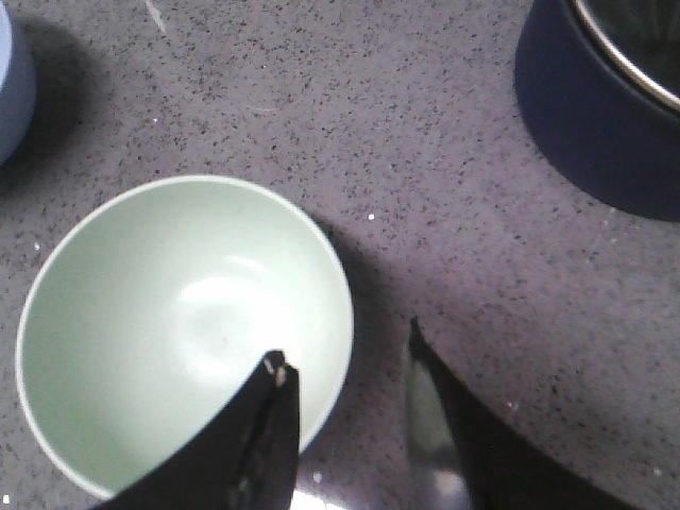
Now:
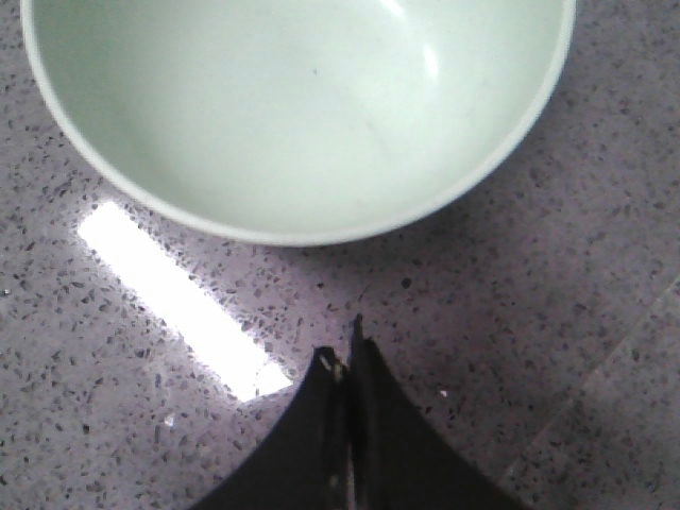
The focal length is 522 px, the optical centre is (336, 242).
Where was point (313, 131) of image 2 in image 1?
[227, 389]
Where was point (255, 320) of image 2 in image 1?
out of view
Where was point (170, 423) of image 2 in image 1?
out of view
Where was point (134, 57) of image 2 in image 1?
[91, 382]
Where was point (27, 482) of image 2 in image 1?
out of view
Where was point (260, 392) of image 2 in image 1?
out of view
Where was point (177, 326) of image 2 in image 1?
out of view
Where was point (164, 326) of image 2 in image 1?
out of view
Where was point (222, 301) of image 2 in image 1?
out of view
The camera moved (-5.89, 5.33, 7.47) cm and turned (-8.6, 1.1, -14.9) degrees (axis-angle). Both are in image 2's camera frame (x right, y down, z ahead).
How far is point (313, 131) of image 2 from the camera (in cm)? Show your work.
Same point in image 1: (227, 389)
Lens distortion: small
Corrected for the turn = (227, 389) rotated by (8.6, -1.1, 14.9) degrees = (196, 275)
Disparity in y = 275 − 131 = 144 px
Pixels from centre = 275 − 242 = 33 px
Depth = (focal length × move down − pixels from centre × move ahead) ÷ disparity = (522 × 5.33 − 33 × 7.47) ÷ 144 = (2782.26 − 246.51) ÷ 144 = 2535.75 ÷ 144 = 17.6 cm
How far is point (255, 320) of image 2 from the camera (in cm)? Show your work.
Same point in image 1: out of view, so can't triangulate
Depth by eye ≈ 17.0 cm
